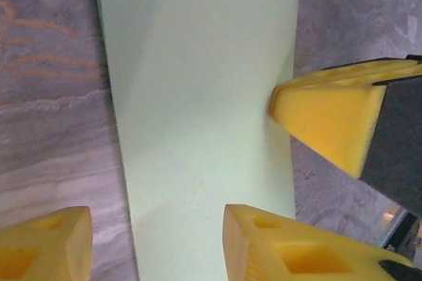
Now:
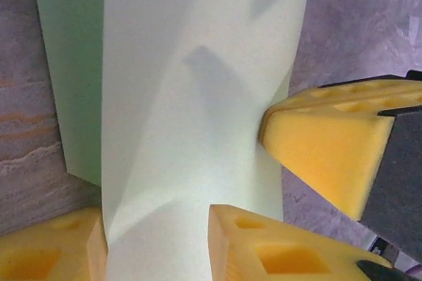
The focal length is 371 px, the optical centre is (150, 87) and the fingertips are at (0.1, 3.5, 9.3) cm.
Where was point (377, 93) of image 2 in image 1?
[373, 71]
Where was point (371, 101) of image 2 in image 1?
[368, 77]
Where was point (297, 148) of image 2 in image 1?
[302, 117]
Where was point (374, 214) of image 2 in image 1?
[372, 172]
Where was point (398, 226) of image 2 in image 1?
[394, 181]
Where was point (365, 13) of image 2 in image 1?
[361, 8]
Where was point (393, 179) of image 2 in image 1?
[387, 140]
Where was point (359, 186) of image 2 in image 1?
[358, 147]
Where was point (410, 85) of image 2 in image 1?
[402, 63]
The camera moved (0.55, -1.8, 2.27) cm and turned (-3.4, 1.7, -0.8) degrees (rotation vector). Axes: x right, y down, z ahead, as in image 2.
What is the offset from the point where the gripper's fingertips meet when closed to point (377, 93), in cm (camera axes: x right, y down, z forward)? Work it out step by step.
In image 1: (373, 71)
Lens distortion: small
With the camera's turn undone = (373, 71) rotated by (3.4, -1.7, 0.8) degrees = (359, 52)
Shift in y = 52 − 93 = -41 px
Pixels from centre = 52 − 87 = -35 px
Depth = (focal length × move down − pixels from centre × move ahead) / shift = (371 × (-1.8) − (-35) × 2.27) / (-41) = (-667.8 − (-79.45)) / (-41) = -588.35 / (-41) = 14.4 cm
Right of the camera = (x − centre x) × depth / focal length = (377 − 150) × 14.4 / 371 = 8.8 cm
Down from the camera = (y − centre y) × depth / focal length = (93 − 87) × 14.4 / 371 = 0.2 cm
Offset = (right, down, depth) − fingertips = (8.8, 0.2, 14.4) − (0.1, 3.5, 9.3) = (8.7, -3.3, 5.1) cm
Would the fingertips close on that exact spot? no
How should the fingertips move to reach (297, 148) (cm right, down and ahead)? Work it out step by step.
In image 1: (302, 117)
Lens distortion: small
With the camera's turn undone = (302, 117) rotated by (3.4, -1.7, 0.8) degrees = (289, 97)
Shift in y = 97 − 148 = -51 px
Pixels from centre = 97 − 87 = 10 px
Depth = (focal length × move down − pixels from centre × move ahead) / shift = (371 × (-1.8) − 10 × 2.27) / (-51) = (-667.8 − 22.7) / (-51) = -690.5 / (-51) = 13.5 cm
Right of the camera = (x − centre x) × depth / focal length = (297 − 150) × 13.5 / 371 = 5.3 cm
Down from the camera = (y − centre y) × depth / focal length = (148 − 87) × 13.5 / 371 = 2.2 cm
Offset = (right, down, depth) − fingertips = (5.3, 2.2, 13.5) − (0.1, 3.5, 9.3) = (5.2, -1.3, 4.2) cm
Would the fingertips close on that exact spot? no
